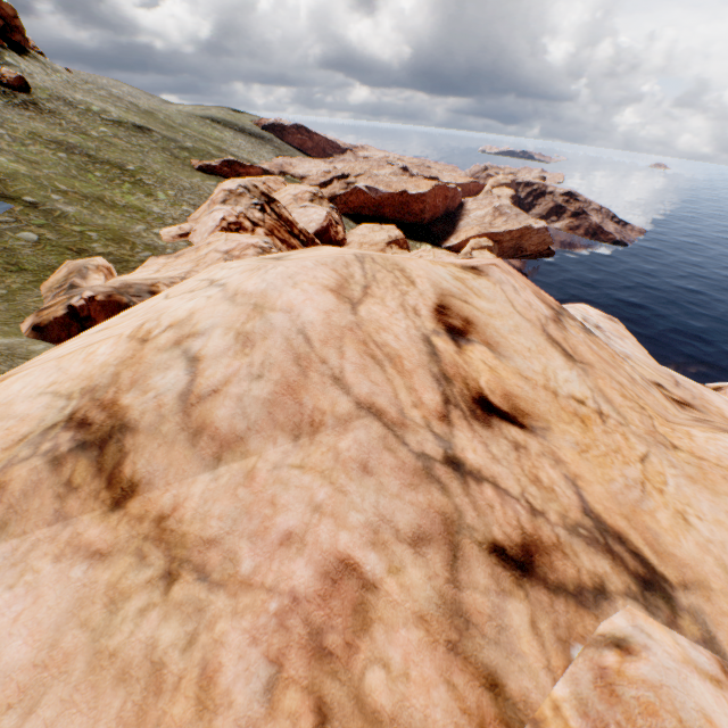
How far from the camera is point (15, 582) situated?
9.16 ft

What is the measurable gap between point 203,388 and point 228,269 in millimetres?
3781

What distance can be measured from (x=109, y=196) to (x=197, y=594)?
50.3m

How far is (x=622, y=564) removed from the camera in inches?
131

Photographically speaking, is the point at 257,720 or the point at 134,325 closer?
the point at 257,720

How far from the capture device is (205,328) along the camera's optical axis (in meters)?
4.42

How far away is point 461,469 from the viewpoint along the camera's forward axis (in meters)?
3.63

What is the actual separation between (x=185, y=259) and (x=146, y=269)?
131 inches

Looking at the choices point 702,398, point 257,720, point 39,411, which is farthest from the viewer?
point 702,398

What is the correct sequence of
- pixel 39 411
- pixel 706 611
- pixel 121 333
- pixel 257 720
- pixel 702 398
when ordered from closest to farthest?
pixel 257 720
pixel 706 611
pixel 39 411
pixel 121 333
pixel 702 398

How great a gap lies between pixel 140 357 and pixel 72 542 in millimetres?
2037

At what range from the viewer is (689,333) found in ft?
192

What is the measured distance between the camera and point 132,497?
128 inches

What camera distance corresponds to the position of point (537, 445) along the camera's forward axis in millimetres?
4410

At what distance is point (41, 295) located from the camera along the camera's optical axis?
24453 mm

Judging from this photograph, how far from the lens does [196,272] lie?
95.9 ft

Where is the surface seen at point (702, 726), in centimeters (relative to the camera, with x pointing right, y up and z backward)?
(221, -237, -238)

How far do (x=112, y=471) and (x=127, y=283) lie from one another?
26.3 metres

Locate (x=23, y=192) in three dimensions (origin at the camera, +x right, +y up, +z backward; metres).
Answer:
(-30.48, 15.31, -32.56)

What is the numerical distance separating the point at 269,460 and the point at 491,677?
2.39 meters

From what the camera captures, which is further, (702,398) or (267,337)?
(702,398)

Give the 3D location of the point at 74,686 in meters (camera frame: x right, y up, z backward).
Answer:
(-1.86, -2.07, -2.34)

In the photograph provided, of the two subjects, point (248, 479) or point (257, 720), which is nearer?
point (257, 720)
